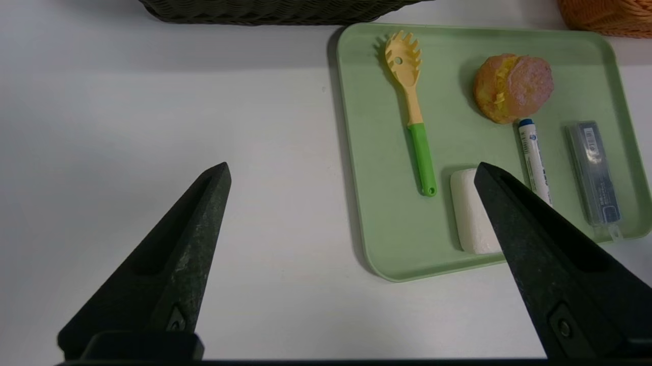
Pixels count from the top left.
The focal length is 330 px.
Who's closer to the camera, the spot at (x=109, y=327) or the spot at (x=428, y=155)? The spot at (x=109, y=327)
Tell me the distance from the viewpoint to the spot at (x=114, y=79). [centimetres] 29.8 centimetres
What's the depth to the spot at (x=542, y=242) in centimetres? 8.3 centimetres
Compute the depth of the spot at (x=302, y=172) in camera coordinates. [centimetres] 32.1 centimetres
